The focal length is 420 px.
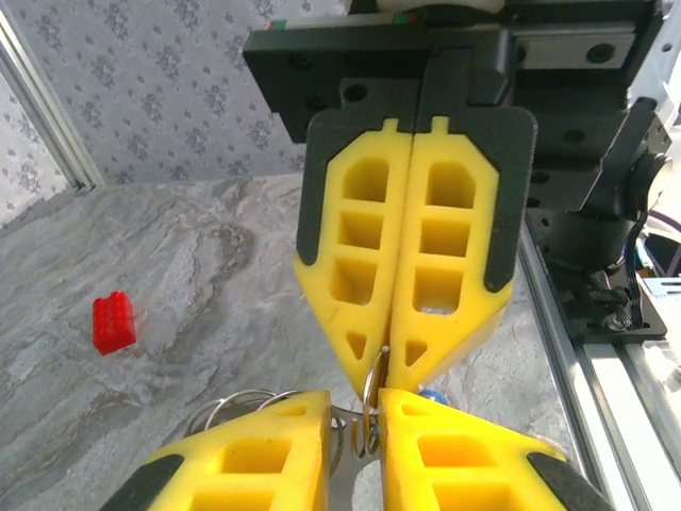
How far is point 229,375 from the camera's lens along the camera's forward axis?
35.0 centimetres

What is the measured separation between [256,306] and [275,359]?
74 mm

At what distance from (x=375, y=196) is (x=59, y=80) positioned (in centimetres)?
79.8

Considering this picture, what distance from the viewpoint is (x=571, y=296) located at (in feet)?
1.167

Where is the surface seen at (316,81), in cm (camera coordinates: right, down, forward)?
(-0.8, -4.8, 11.5)

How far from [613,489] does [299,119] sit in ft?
0.898

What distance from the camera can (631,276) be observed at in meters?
0.342

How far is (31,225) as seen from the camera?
24.57 inches

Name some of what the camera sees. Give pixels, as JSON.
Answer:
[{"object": "thin silver keyring", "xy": [370, 396]}, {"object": "silver key blade", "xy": [358, 468]}]

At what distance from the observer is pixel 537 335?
0.337m

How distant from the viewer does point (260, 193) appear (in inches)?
23.57

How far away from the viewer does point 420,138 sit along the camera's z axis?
0.310ft

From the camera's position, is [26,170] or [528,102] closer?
[528,102]

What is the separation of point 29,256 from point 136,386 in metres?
0.335

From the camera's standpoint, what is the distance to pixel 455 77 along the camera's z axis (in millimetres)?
95

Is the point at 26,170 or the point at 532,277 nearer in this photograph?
the point at 532,277

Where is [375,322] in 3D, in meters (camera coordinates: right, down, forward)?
(0.007, 0.015, 0.095)

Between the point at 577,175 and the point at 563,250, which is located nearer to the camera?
the point at 577,175
